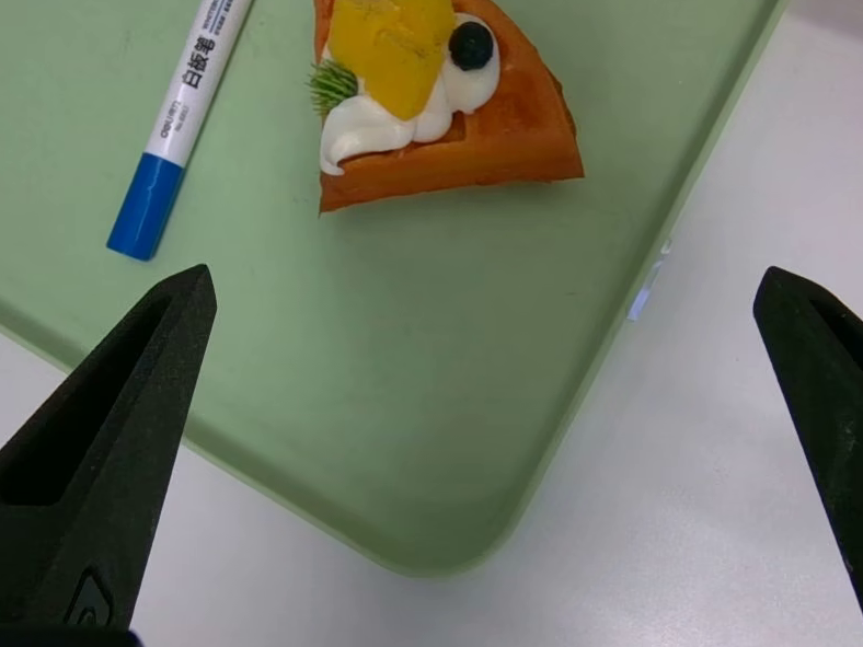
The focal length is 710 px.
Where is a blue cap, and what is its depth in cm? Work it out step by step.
Pixel: (154, 187)
Edge pixels: (127, 256), (165, 159)
Apparent span = sqrt((165 - 127)^2 + (256 - 159)^2) = 104 px
Real span ≈ 3.8 cm
Distance = focal length * real span / apparent span = 710 * 3.8 / 104 = 25.9 cm
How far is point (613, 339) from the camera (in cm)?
23.4
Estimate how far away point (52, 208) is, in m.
0.282
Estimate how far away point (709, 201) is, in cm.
23.6
